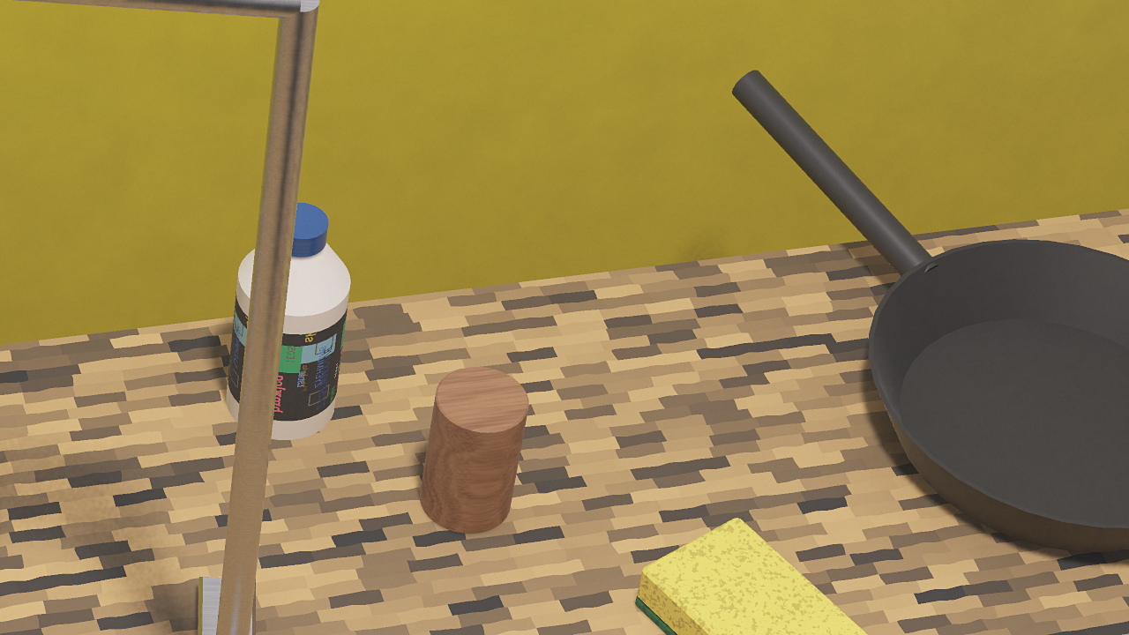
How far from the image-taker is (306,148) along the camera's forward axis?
2.185m

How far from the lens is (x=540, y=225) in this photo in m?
2.304

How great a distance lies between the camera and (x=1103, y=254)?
1.996m

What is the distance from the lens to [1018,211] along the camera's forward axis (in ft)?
8.054

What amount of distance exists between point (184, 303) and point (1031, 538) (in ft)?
2.169

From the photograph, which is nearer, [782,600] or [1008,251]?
[782,600]

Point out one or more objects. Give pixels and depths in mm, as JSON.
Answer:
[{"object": "cylinder", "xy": [474, 449], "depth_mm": 1769}]

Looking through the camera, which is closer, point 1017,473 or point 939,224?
point 1017,473

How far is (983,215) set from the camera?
2446 millimetres

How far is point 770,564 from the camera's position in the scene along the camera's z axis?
1.788m

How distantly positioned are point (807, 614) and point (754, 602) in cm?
2.9

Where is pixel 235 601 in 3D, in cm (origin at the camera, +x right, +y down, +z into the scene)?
(-16.3, 14.0, 163.5)

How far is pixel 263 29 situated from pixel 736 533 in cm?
51.2

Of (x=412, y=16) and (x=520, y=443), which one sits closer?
(x=520, y=443)

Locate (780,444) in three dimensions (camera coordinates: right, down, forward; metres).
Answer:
(0.124, 0.073, 1.901)

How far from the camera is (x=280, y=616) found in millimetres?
1751

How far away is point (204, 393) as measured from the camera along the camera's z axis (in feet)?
6.122

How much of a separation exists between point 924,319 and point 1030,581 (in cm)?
19.7
